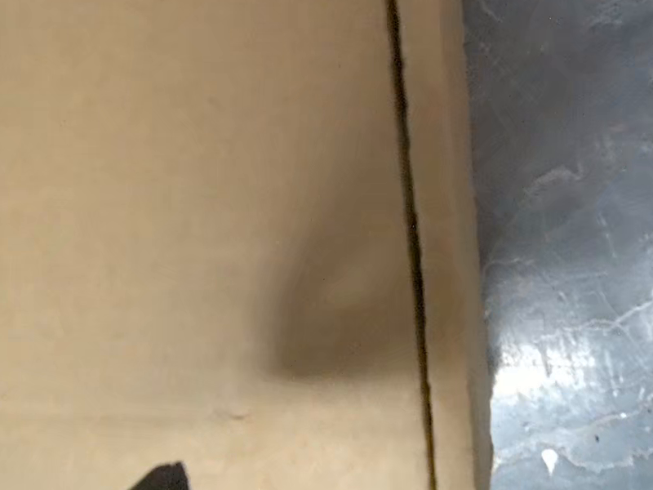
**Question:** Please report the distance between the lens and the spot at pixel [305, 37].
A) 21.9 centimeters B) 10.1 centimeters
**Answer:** B

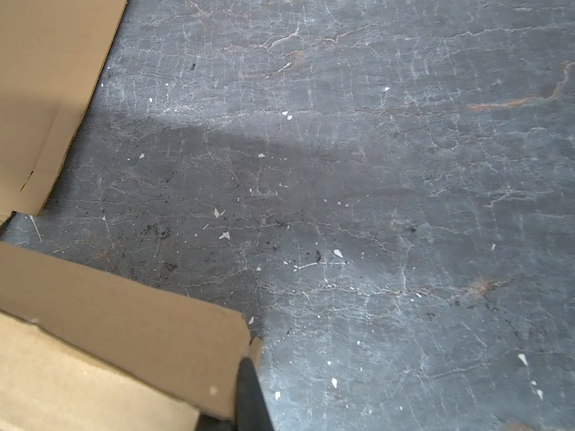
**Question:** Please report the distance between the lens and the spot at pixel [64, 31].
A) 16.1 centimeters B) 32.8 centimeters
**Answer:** B

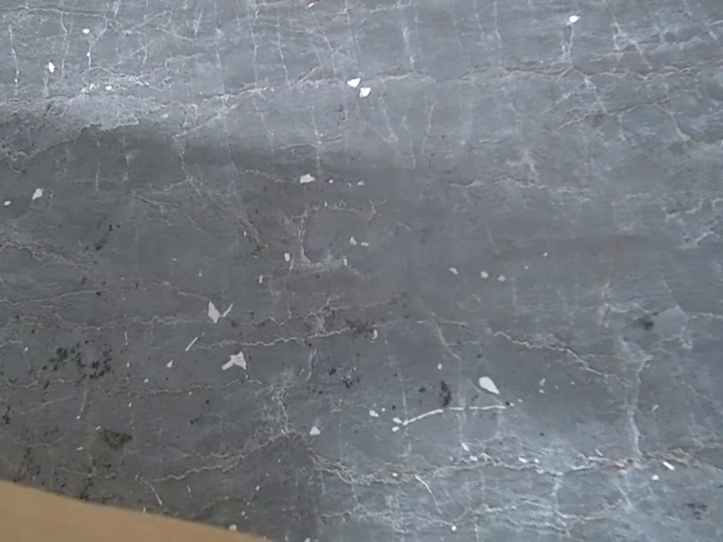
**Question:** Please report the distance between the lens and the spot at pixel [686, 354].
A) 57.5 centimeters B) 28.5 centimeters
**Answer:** B

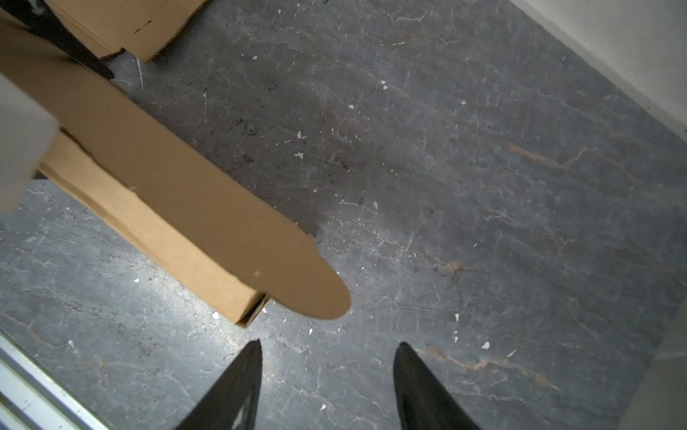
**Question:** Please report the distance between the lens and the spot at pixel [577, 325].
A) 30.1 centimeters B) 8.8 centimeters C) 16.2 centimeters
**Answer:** A

